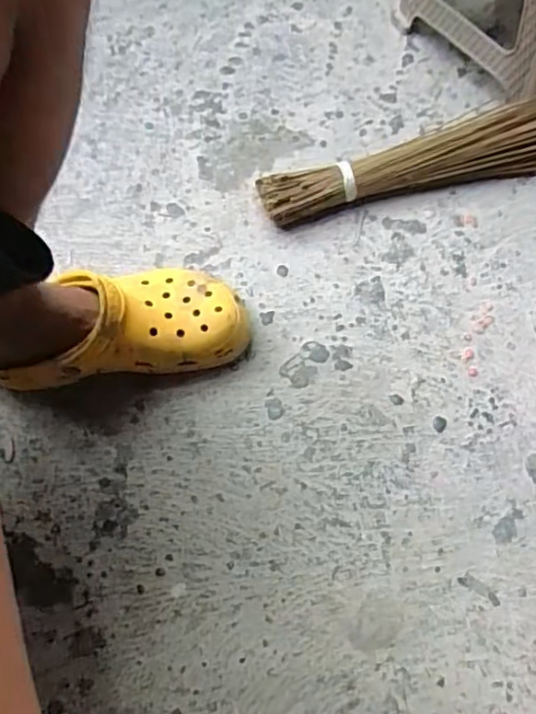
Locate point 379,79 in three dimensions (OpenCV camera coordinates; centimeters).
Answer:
(15.0, -35.7, 78.9)

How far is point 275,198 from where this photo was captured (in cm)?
67.0

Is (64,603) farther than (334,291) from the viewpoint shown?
No

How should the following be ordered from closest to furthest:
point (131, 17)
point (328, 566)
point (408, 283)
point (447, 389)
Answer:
point (328, 566) → point (447, 389) → point (408, 283) → point (131, 17)

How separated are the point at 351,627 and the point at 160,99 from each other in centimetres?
67.1

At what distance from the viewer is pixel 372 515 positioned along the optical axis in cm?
54.0

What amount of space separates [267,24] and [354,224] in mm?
358

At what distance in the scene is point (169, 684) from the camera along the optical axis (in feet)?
1.63

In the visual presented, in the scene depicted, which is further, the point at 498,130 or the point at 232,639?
the point at 498,130

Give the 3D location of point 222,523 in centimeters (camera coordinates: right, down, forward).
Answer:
(-4.1, 15.9, 55.3)

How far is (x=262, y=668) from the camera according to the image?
1.624 ft

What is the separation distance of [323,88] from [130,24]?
28.9cm

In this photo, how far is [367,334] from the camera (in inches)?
24.49

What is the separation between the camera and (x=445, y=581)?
506 millimetres

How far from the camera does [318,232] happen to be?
2.262 feet

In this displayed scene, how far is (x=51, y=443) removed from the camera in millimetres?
605

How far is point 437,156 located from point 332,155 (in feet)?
0.43

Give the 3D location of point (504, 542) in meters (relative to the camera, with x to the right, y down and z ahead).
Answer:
(0.221, 0.175, 0.516)

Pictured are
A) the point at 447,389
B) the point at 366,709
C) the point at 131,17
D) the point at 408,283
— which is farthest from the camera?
the point at 131,17

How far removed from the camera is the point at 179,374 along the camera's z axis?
62.5 cm

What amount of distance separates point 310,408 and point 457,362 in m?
0.16

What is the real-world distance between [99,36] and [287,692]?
836 mm
